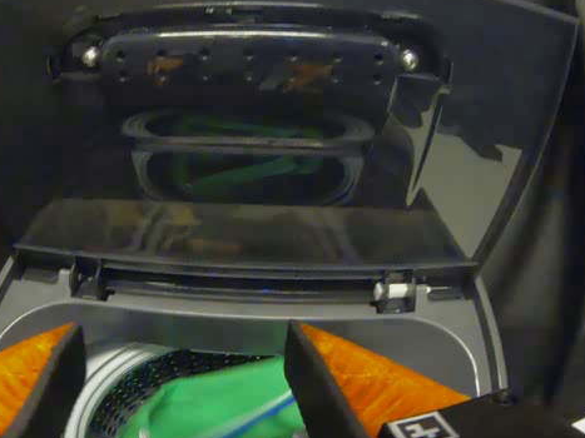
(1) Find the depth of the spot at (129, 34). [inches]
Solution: About 6.3 in.
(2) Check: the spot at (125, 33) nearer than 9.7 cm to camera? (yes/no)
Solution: No.
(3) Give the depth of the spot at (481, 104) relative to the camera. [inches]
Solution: About 7.8 in.
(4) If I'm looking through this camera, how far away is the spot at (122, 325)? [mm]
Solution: About 266 mm.
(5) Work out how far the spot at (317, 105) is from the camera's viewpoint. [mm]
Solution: About 192 mm.
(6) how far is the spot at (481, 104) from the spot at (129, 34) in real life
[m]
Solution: About 0.184 m.
